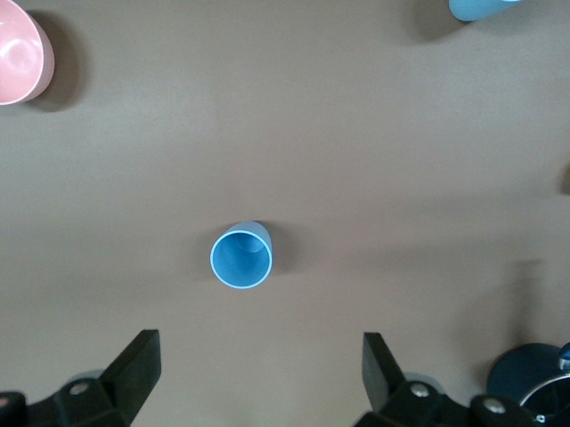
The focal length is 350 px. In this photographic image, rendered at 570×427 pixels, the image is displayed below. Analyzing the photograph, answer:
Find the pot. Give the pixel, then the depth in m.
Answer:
(525, 374), 0.521 m

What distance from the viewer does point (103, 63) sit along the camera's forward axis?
48.6cm

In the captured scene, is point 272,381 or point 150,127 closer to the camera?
point 150,127

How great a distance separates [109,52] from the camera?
0.48 m

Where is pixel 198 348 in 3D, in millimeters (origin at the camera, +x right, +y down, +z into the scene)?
(-152, 228, 586)

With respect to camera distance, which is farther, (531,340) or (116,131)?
(531,340)

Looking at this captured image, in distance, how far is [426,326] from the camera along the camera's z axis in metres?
0.57

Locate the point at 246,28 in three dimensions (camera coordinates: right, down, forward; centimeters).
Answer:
(-5.7, -25.7, 47.2)

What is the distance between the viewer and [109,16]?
1.549 feet

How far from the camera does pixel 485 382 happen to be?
23.19 inches

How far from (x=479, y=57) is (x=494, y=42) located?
2.7 centimetres

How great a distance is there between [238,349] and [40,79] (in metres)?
0.49

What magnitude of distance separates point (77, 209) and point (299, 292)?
1.230 feet

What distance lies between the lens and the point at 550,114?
488 mm

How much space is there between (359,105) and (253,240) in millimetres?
254

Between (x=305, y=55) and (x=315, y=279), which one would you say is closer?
(x=305, y=55)

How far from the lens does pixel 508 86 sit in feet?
1.58

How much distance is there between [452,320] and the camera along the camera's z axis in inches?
22.19
